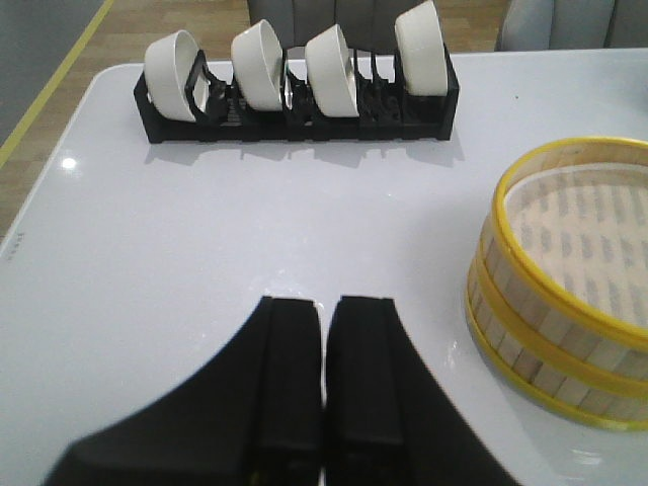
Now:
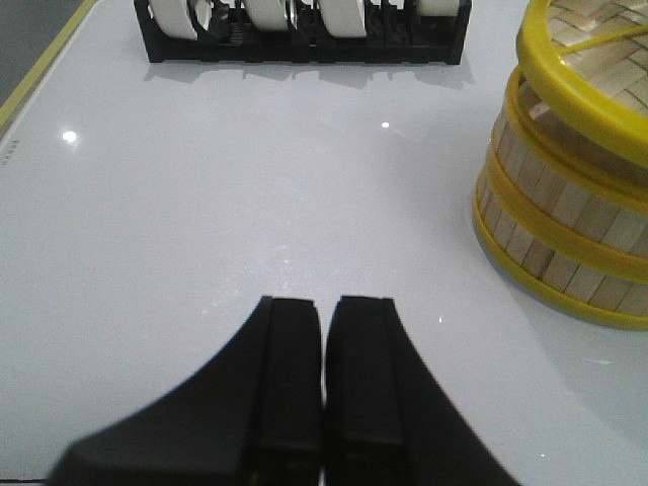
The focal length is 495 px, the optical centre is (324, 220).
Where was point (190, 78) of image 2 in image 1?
[190, 160]
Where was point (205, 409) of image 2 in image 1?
on the gripper
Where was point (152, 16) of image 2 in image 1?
[150, 101]
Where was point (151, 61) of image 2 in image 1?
[150, 142]
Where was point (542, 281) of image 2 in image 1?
[532, 385]
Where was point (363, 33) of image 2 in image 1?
[356, 114]
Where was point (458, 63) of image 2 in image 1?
[448, 138]
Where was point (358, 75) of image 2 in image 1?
[352, 153]
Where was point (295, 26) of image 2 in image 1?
[289, 105]
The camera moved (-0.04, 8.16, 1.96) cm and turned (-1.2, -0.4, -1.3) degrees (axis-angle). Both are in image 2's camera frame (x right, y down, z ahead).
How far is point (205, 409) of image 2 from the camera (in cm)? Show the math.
In image 1: it moves with the camera, so can't triangulate
Depth ≈ 7.2 cm
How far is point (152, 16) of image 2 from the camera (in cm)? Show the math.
In image 1: (150, 101)
Lens distortion: small
With the camera's turn undone = (150, 101) rotated by (1.2, 0.4, 1.3) degrees = (156, 86)
Parallax in y = 86 - 16 = 70 px
Pixels from centre = 86 - 220 = -134 px
Depth = (focal length · move down - pixels from centre · move ahead) / parallax = (495 · 8.16 - (-134) · 1.96) / 70 = (4039.2 - (-262.64)) / 70 = 4301.84 / 70 = 61.5 cm
